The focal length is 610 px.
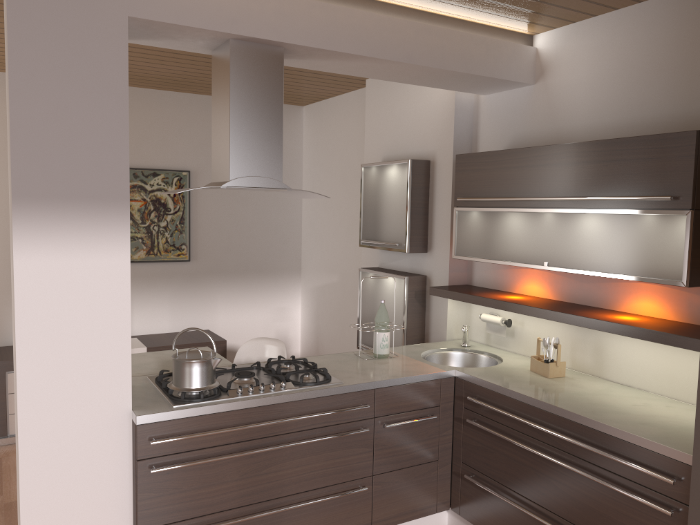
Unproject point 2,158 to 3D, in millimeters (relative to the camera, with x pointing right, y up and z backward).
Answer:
(-2653, 794, -4680)

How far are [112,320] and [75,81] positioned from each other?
904mm

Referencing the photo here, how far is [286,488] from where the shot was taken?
8.97 feet

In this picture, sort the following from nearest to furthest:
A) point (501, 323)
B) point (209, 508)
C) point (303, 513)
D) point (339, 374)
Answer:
point (209, 508), point (303, 513), point (339, 374), point (501, 323)

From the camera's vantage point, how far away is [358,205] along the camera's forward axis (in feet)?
16.6

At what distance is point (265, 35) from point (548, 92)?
160cm

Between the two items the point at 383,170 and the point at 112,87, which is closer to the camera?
the point at 112,87

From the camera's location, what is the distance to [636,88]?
2.86 meters

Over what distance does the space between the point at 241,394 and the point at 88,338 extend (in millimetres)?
673

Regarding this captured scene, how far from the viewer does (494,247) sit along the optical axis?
3.26 metres

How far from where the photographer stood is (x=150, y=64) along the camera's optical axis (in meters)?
4.28

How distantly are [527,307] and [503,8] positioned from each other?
4.80ft

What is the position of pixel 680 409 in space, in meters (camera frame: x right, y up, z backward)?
(1.40, -0.62, -2.59)

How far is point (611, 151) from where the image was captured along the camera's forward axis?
2.62m

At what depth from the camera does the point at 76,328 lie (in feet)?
7.59

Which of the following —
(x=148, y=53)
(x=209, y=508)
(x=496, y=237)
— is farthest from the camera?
(x=148, y=53)

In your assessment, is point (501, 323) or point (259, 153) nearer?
point (259, 153)

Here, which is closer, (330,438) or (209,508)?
(209,508)

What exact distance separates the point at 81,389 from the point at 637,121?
2.68m

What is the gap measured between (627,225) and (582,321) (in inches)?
19.3

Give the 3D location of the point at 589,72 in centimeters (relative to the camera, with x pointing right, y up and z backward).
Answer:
(120, 95, -308)

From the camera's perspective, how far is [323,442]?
2.81 meters

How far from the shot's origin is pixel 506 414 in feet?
9.22
